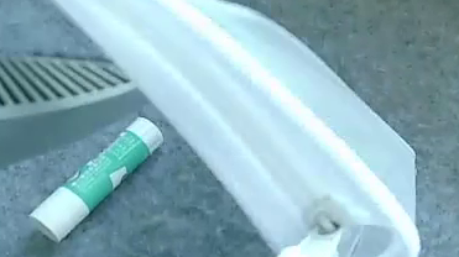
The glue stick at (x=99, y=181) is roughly 1.9cm across.
